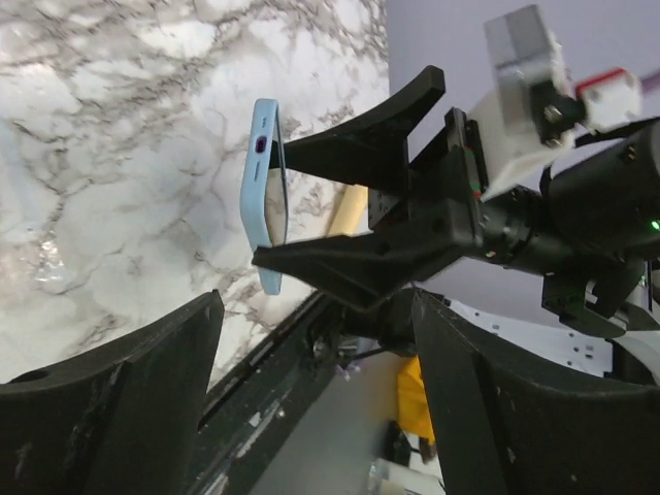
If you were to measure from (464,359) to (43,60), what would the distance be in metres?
0.27

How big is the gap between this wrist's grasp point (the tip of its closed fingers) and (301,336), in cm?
36.9

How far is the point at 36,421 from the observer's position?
58mm

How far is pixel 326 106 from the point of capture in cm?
50.1

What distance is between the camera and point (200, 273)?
343mm

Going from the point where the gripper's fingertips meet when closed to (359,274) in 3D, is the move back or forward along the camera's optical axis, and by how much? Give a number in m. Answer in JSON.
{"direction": "forward", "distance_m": 0.084}

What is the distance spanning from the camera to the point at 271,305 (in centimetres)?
44.2

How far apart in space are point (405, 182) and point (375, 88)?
17.10 inches

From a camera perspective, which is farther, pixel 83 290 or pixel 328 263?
pixel 83 290

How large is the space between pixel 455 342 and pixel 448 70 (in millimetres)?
677

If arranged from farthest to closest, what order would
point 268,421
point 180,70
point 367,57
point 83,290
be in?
point 367,57, point 268,421, point 180,70, point 83,290

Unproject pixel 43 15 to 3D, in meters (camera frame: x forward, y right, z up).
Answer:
(0.220, -0.159, 0.130)

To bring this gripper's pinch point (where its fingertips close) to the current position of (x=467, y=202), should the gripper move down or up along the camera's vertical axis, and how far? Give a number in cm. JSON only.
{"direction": "up", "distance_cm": 4.3}

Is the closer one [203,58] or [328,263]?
[328,263]

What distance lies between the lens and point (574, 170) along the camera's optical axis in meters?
0.23

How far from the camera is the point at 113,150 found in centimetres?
26.3

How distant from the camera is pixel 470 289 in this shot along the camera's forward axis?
83.5cm

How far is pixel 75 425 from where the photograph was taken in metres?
0.07

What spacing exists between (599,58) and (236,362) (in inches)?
25.27

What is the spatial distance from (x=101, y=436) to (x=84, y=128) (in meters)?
0.23

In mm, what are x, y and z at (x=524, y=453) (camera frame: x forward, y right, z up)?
(63, 30, -32)

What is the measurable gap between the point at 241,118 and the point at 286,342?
256mm

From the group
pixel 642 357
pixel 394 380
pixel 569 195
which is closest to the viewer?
pixel 569 195

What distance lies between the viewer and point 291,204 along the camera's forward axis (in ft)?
1.49

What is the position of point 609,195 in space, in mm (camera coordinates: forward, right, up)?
(207, 144, 30)

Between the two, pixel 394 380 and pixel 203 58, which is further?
pixel 394 380

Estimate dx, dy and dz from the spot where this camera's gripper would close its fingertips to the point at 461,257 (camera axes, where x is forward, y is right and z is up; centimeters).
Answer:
(4.4, 6.8, 1.6)
